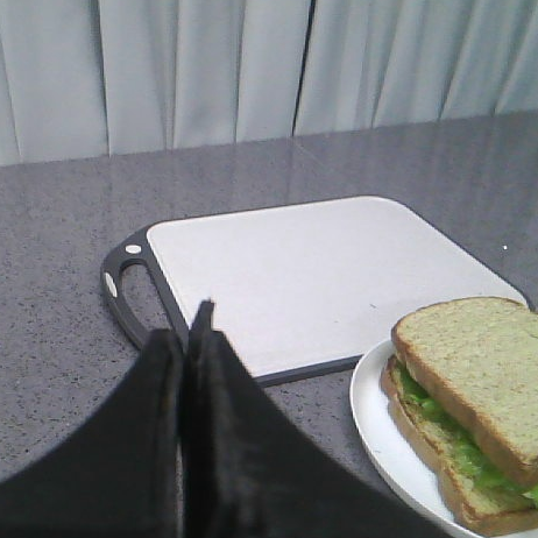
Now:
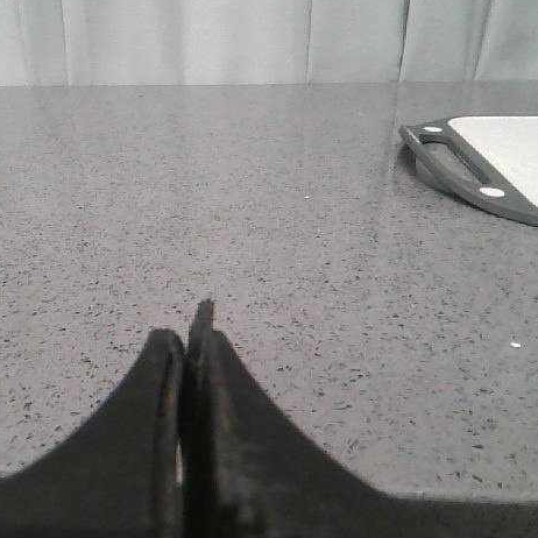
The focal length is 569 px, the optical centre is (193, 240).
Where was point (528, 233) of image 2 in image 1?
hidden
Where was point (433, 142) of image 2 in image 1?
[134, 265]
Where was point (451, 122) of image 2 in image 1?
[149, 234]
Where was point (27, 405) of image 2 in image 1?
out of view
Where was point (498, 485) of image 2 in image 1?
out of view
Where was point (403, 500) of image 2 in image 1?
out of view
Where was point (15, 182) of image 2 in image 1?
out of view
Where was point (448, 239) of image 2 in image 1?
hidden
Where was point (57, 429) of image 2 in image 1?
out of view
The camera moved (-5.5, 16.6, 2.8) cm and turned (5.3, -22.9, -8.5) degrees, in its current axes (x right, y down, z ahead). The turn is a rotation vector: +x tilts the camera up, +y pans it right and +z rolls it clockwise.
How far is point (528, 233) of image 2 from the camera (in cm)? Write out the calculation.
Same point in image 1: hidden, so can't triangulate
Depth by eye ≈ 34.0 cm
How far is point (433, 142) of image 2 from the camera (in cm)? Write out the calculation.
Same point in image 1: (134, 265)
Lens distortion: small
Without the rotation = (134, 265) rotated by (-5.3, 22.9, 8.5) degrees = (359, 329)
Parallax in y = 329 - 142 = 187 px
Pixels from centre = 329 - 240 = 89 px
Depth = (focal length × move down - pixels from centre × move ahead) / parallax = (569 × 16.6 - 89 × 2.8) / 187 = (9445.4 - 249.2) / 187 = 9196.2 / 187 = 49.2 cm
